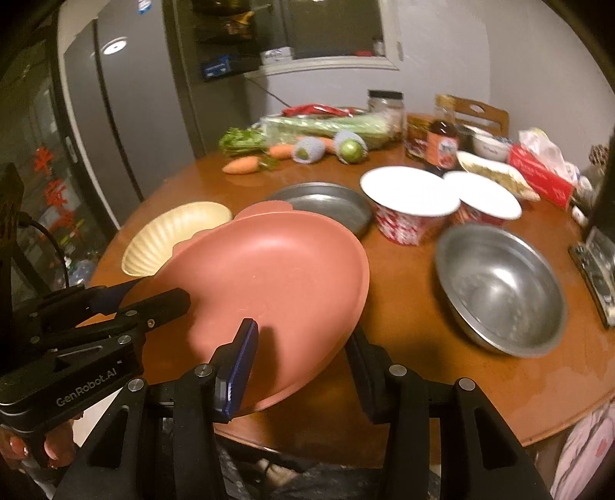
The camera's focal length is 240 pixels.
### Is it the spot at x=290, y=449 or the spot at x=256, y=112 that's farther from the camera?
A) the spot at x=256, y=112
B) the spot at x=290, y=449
A

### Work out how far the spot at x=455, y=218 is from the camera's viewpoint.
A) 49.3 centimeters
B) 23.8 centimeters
B

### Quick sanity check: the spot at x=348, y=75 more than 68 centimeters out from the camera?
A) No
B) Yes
B

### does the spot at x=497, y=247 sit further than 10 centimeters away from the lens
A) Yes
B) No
A

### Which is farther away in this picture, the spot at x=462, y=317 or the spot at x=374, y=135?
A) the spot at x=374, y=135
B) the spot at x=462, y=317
A

